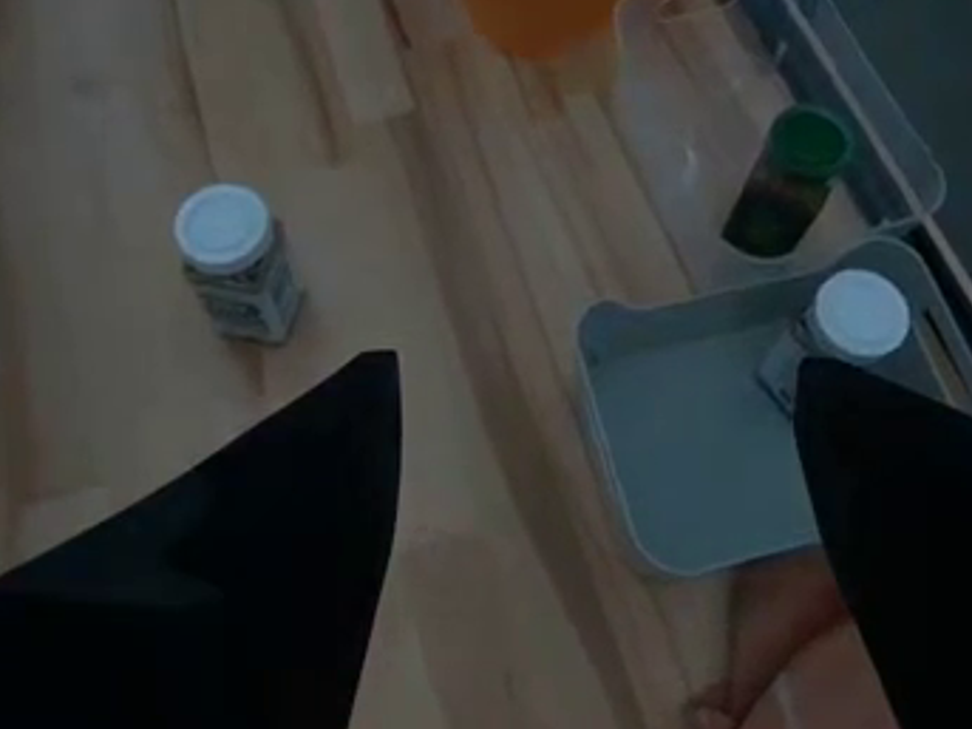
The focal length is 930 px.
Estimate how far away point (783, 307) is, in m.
0.53
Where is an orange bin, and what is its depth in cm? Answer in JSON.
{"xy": [534, 1], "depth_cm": 62.5}
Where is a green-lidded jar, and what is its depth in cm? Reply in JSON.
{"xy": [806, 154], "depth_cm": 48.3}
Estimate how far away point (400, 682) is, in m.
0.45
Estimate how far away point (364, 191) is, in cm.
58.6
